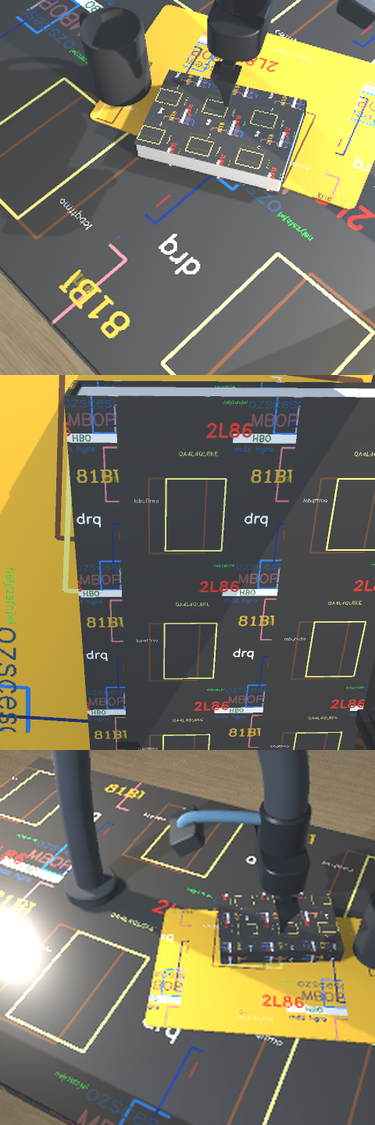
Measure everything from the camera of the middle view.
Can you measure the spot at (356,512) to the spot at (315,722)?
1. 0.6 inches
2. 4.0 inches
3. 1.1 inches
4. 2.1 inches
2.

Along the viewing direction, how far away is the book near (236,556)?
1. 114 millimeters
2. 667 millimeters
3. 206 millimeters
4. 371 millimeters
3.

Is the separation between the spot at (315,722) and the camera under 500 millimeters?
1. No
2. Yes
2.

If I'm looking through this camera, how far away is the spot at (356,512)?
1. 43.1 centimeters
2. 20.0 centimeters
2.

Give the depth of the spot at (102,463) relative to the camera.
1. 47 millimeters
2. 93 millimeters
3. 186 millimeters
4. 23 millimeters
3.

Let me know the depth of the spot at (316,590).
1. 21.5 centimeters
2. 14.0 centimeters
1.

